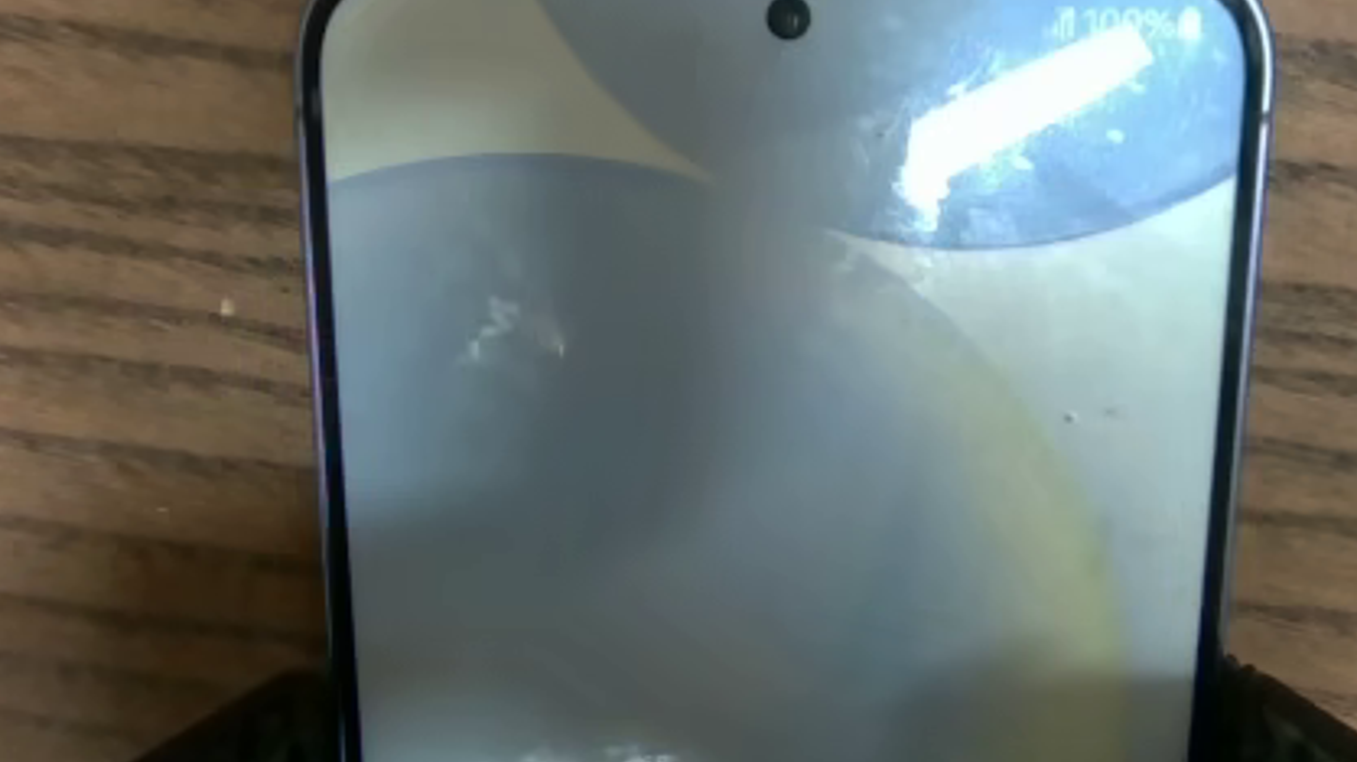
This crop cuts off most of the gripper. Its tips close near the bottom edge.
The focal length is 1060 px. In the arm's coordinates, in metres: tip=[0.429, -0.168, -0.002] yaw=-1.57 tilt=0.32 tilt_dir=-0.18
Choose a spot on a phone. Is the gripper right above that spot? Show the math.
Phone: pixel (782, 213)
Where the gripper would land: (734, 734)
Offset right in the picture ≈ 0.003 m
Offset up in the picture ≈ 0.046 m
Picture right, in the arm's axes = (cos(yaw), sin(yaw)) = (cos(-1.57), sin(-1.57)) = (0.001, -1.000)
Picture up, in the arm's axes = (-sin(yaw), cos(yaw)) = (1.000, 0.001)
Move = offset right × picture right + offset up × picture up = 0.003 × (0.001, -1.000) + 0.046 × (1.000, 0.001) = (0.046, -0.003) m
Target = tip + move = (0.429, -0.168) + (0.046, -0.003) = (0.475, -0.171) m
Distance to move = √(0.046² + (-0.003)²) = 0.046 m
Lined up (within 0.02 m)? 0.046 ≥ 0.02, so no
